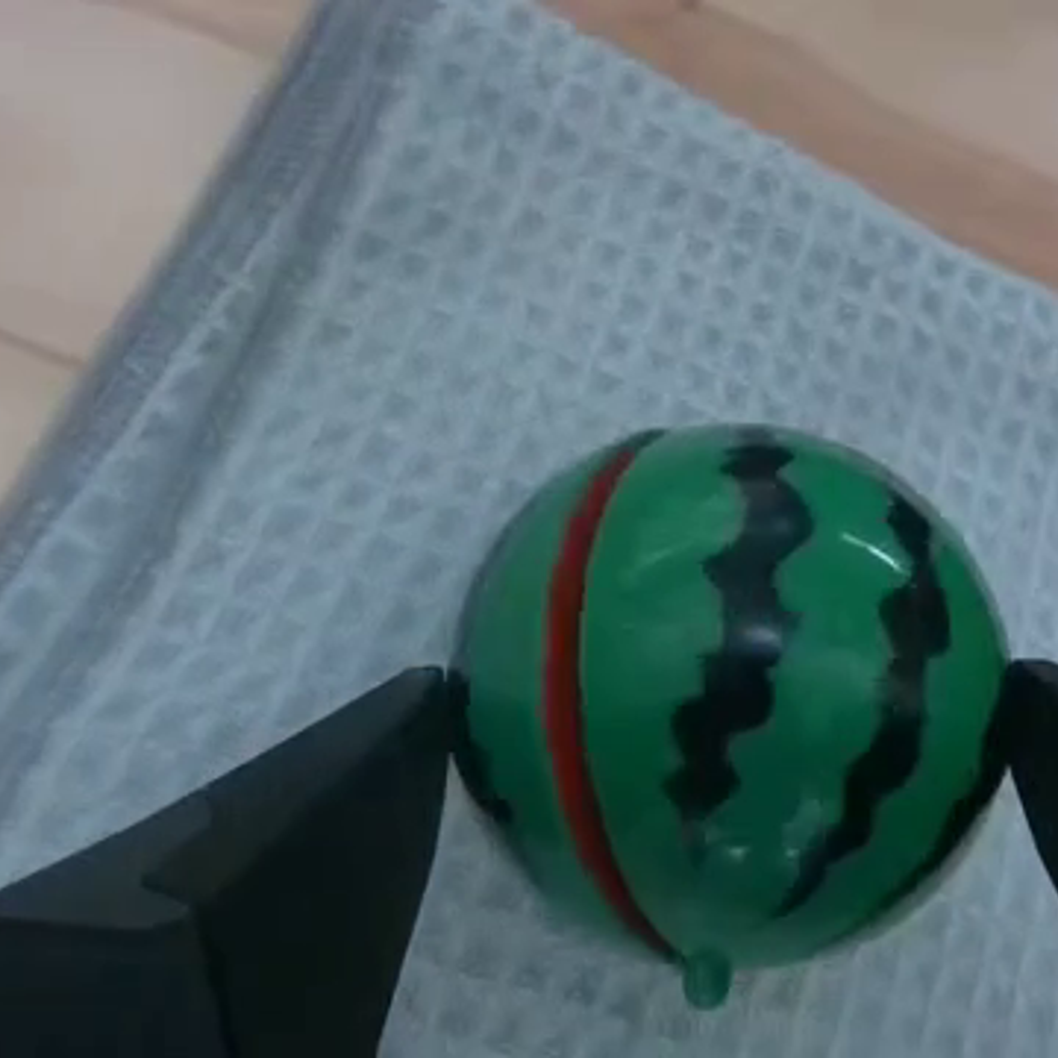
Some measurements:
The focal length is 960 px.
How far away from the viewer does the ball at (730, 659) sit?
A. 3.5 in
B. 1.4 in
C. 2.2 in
A

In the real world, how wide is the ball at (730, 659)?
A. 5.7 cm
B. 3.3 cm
A

